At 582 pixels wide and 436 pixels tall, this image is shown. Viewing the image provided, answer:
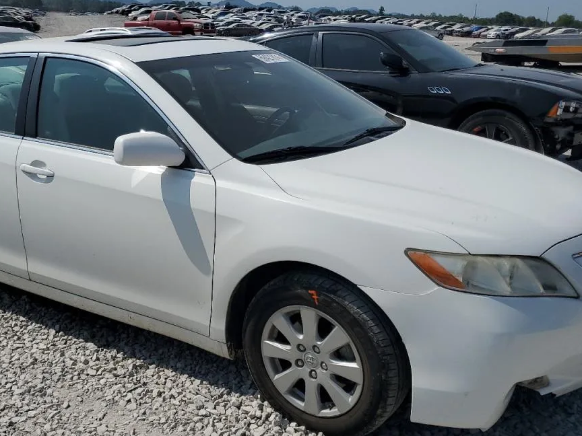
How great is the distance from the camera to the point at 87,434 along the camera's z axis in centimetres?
291

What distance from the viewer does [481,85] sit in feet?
23.6

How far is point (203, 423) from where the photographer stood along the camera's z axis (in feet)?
9.89

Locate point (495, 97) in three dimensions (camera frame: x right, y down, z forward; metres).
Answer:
(2.11, -1.24, 7.11)

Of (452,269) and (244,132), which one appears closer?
(452,269)

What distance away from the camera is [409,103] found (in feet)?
24.6

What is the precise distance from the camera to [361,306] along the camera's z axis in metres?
2.58

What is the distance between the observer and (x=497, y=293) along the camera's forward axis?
8.03 ft

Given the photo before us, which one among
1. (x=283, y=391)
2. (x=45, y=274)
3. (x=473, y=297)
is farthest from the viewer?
(x=45, y=274)

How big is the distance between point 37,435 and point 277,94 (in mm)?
2097

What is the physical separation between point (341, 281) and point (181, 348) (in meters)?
1.39

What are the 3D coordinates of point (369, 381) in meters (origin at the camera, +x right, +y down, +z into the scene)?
(0.31, 0.64, 2.63)

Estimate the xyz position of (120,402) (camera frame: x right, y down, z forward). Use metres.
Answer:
(-0.83, 0.90, 3.16)

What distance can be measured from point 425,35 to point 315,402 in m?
6.55

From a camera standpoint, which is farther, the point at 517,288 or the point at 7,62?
the point at 7,62

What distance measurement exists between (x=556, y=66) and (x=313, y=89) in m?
10.1

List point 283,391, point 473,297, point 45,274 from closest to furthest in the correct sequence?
point 473,297 → point 283,391 → point 45,274

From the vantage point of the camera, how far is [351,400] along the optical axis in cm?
272

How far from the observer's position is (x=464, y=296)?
7.99 feet

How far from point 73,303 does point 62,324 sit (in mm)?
502

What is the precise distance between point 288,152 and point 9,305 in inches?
90.9

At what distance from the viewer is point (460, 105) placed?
7.27 metres
